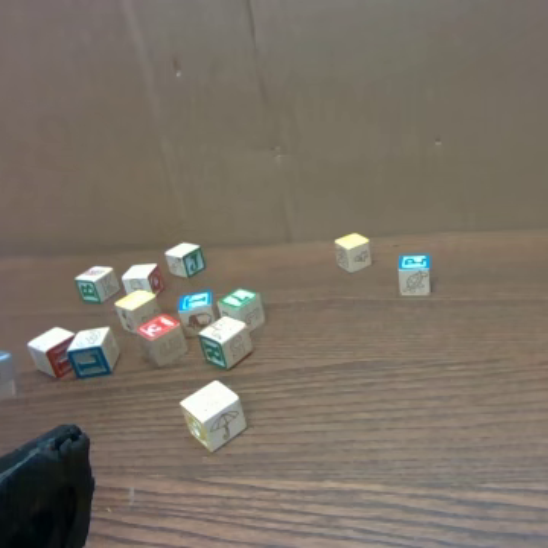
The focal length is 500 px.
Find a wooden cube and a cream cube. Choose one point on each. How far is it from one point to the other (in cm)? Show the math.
Wooden cube: pixel (95, 350), depth ~ 42.0 cm
Cream cube: pixel (355, 261), depth ~ 54.7 cm
Offset across the image ~ 23.8 cm
Depth offset = 54.7 - 42.0 = 12.7 cm
Distance = sqrt(offset across the image**2 + depth offset**2) = sqrt(23.8**2 + 12.7**2) = 27.0 cm
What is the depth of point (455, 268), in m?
0.529
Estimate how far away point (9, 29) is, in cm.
58.0
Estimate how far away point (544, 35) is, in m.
0.511
